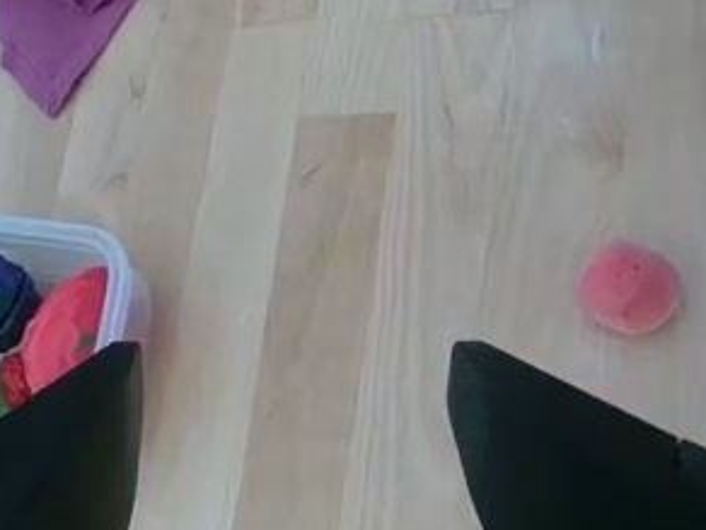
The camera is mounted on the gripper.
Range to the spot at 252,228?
366 mm.
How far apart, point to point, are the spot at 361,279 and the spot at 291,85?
104 mm.
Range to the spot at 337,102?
366 mm.
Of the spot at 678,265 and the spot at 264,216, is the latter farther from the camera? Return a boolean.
True
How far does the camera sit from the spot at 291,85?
376 mm.
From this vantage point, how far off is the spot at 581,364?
304 mm.
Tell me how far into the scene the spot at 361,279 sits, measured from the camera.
341 mm.
